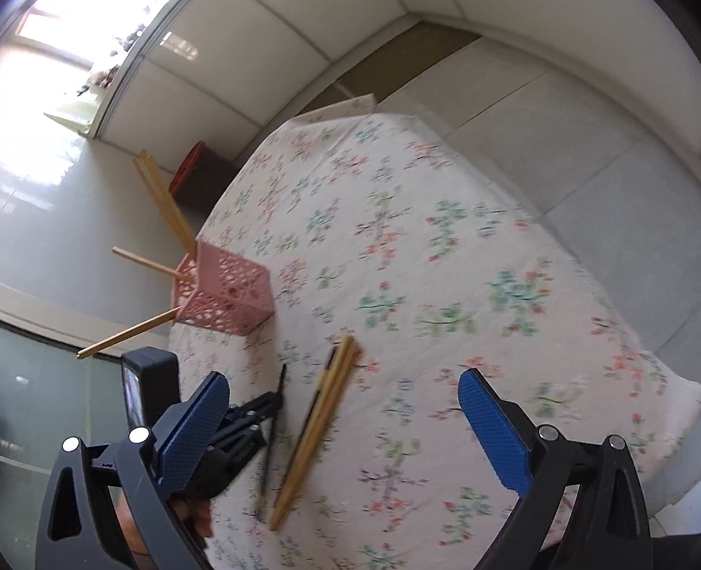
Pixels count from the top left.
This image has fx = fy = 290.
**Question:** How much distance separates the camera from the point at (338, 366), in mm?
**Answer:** around 234 mm

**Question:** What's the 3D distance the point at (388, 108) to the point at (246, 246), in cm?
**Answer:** around 62.3 cm

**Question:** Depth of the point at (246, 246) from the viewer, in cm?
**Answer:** around 40.5 cm

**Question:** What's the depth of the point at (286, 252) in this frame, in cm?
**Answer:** around 33.6 cm

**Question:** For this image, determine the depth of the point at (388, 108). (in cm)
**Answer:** around 72.1 cm

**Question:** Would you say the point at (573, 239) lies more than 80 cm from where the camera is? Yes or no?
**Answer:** no

